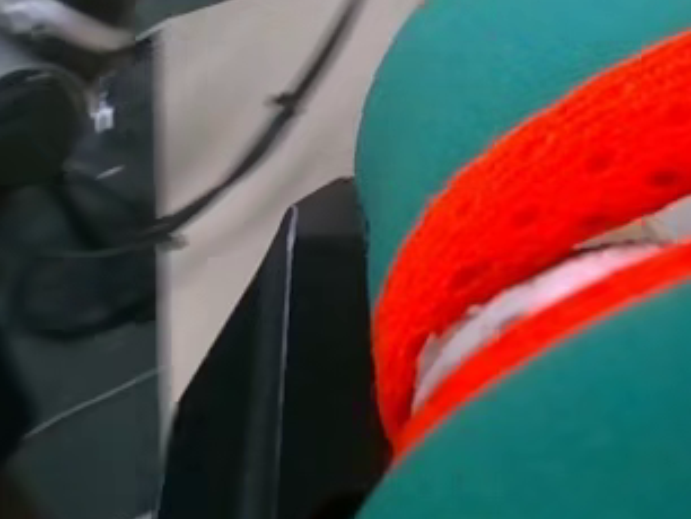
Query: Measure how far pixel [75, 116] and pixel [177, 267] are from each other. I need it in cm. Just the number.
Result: 9.3
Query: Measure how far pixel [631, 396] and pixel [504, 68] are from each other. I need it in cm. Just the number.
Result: 2.3
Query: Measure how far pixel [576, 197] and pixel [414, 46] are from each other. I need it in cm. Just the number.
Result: 2.0
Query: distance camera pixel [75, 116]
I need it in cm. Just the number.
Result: 39.3
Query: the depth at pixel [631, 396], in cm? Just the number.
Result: 5.1
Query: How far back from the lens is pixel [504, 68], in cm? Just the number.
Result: 6.0
